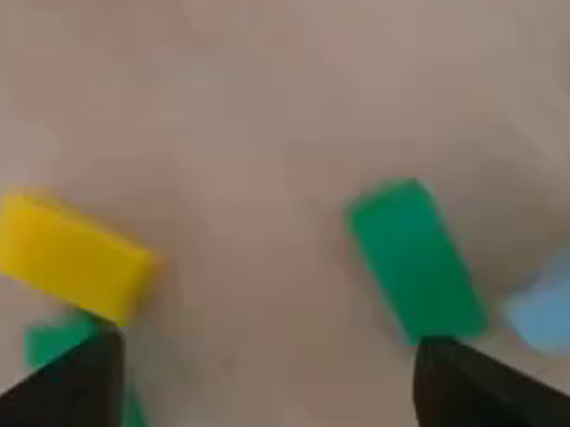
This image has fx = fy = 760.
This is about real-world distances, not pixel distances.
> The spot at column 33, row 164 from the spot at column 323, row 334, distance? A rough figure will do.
The spot at column 33, row 164 and the spot at column 323, row 334 are 83 mm apart.
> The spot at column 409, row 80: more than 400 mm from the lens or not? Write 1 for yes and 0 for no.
0
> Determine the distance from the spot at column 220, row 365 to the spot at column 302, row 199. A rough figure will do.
The distance of the spot at column 220, row 365 from the spot at column 302, row 199 is about 45 mm.
